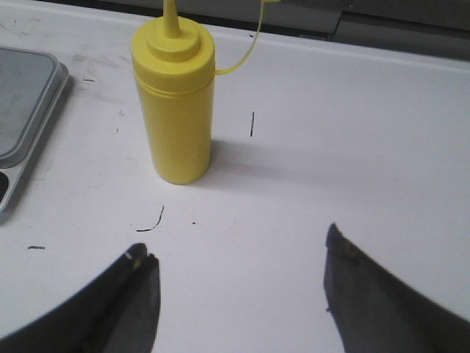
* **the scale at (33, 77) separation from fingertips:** 37.6 centimeters
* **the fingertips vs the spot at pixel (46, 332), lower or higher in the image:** higher
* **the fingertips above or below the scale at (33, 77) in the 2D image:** below
